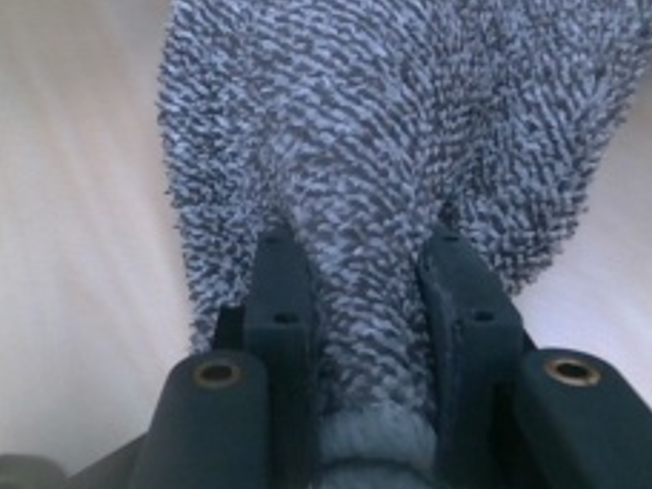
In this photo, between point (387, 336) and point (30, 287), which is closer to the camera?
point (387, 336)

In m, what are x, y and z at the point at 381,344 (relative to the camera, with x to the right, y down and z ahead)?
(0.008, 0.014, 0.089)

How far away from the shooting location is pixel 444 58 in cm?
11.7

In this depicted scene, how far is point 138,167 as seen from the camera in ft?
0.56

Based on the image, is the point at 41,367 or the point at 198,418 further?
the point at 41,367

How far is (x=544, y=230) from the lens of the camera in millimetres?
125

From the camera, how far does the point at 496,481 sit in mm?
83

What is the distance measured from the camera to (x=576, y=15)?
0.13 m

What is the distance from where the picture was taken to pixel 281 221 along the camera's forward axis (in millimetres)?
106

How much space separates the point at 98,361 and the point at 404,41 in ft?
0.34

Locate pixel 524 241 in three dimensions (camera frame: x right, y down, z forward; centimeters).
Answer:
(3.9, -0.1, 12.3)

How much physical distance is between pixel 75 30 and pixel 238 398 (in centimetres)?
16.2

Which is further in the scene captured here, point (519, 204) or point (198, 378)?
point (519, 204)

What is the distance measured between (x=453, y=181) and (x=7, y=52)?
0.497 feet

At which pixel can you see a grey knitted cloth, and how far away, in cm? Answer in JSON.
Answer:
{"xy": [413, 78], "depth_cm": 11.2}

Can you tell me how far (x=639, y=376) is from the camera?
5.41 inches

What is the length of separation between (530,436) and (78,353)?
0.12m

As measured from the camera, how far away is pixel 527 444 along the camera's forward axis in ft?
0.24
